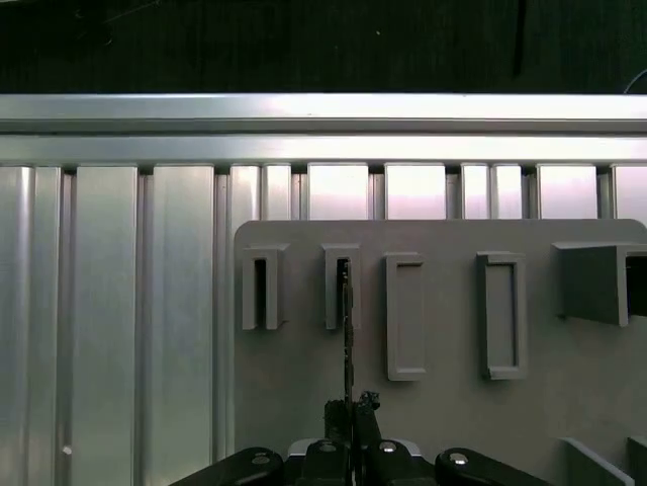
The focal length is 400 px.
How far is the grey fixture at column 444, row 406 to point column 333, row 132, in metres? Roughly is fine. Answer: Around 0.15 meters
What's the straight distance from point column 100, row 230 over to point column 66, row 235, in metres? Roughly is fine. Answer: Around 0.02 meters
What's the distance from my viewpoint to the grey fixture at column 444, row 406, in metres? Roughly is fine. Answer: Around 0.19 meters
